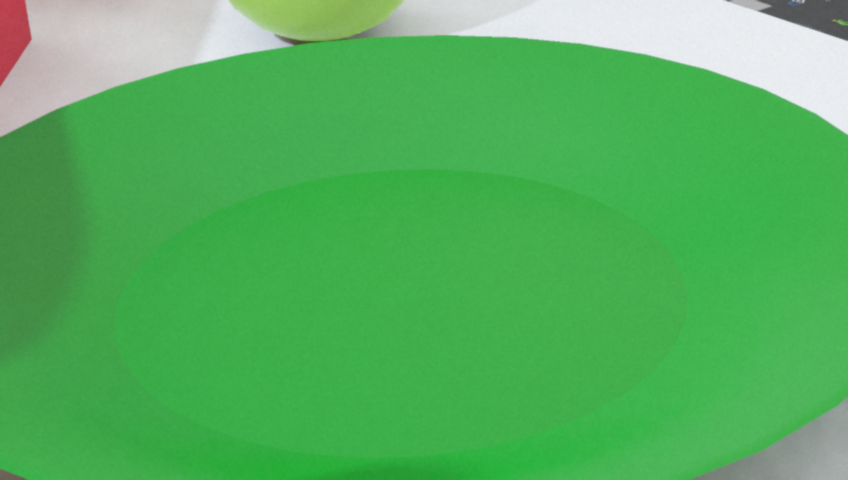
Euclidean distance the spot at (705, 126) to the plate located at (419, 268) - 3.5 inches.
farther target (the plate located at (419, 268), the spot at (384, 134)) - The spot at (384, 134).
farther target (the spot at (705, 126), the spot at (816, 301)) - The spot at (705, 126).
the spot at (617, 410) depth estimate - 11.7 inches.
